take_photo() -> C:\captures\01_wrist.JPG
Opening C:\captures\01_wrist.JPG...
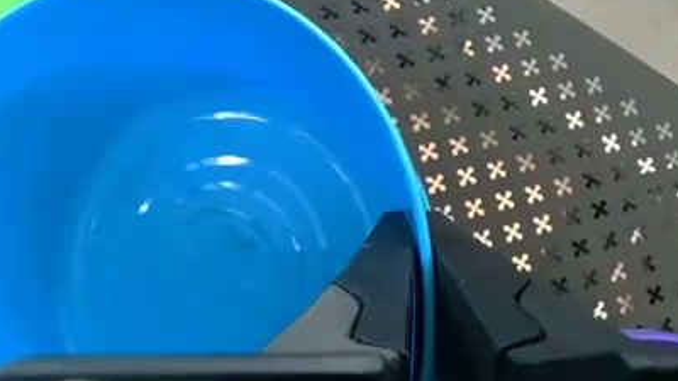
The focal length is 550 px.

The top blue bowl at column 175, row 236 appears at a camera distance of fourteen centimetres.
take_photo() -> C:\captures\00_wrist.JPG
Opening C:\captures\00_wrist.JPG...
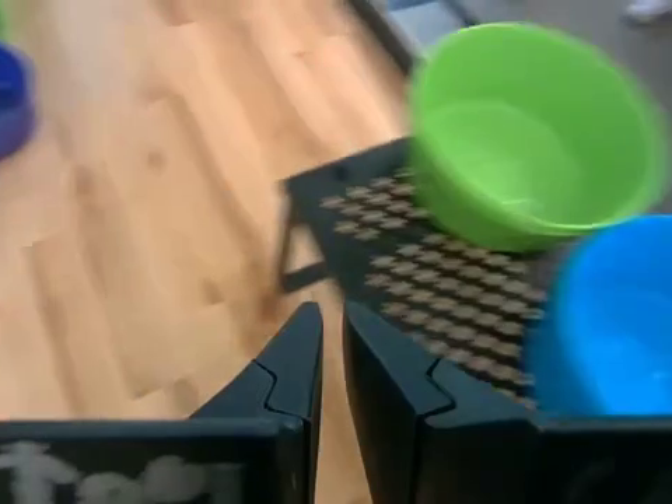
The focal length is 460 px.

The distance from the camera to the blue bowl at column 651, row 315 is twenty-three centimetres.
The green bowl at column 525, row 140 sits twenty-seven centimetres from the camera.
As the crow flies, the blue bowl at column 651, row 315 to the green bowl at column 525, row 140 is eleven centimetres.
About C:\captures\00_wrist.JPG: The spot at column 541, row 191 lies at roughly twenty-six centimetres from the camera.
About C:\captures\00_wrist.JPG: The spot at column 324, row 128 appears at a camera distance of forty-six centimetres.
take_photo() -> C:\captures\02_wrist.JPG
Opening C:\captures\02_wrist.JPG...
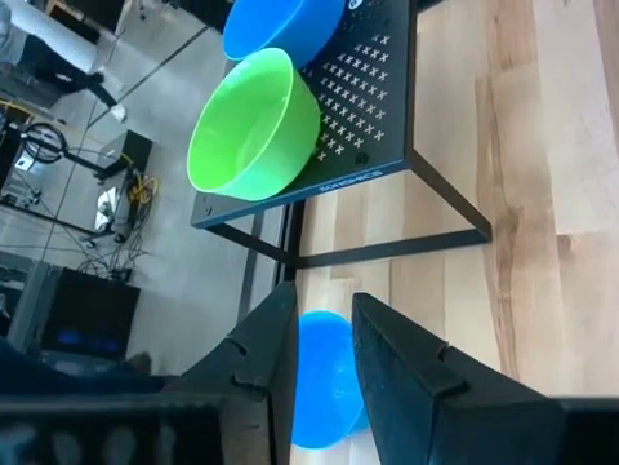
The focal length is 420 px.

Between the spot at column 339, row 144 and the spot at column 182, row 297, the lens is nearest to the spot at column 339, row 144.
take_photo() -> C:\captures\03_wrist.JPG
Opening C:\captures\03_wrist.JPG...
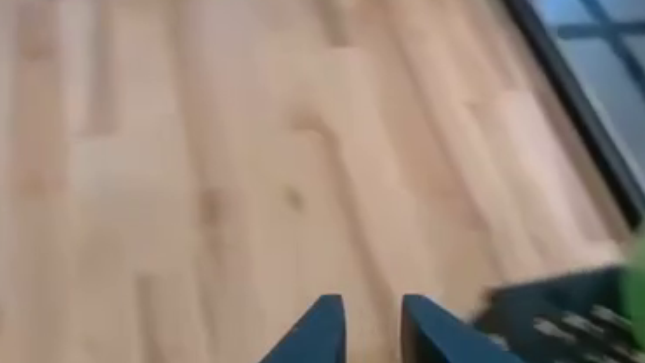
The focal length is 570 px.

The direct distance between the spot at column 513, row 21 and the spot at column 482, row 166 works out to twenty-one centimetres.
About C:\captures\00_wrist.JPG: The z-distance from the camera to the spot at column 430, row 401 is six centimetres.
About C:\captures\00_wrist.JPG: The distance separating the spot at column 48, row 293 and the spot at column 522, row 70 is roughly thirty-six centimetres.
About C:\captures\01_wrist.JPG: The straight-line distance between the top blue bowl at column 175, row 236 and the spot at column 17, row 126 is four centimetres.
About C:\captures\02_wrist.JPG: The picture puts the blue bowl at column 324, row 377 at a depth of forty-two centimetres.
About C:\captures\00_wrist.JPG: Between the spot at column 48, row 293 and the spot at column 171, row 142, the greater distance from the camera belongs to the spot at column 171, row 142.
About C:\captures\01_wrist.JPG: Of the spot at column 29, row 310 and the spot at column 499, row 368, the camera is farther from the spot at column 29, row 310.
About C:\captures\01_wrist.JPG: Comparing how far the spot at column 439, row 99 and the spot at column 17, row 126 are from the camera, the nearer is the spot at column 17, row 126.
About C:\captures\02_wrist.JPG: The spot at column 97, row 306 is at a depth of two hundred thirty-seven centimetres.
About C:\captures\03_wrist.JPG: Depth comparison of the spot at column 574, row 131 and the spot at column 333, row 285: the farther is the spot at column 574, row 131.
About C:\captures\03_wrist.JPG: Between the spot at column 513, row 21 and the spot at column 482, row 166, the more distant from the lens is the spot at column 513, row 21.
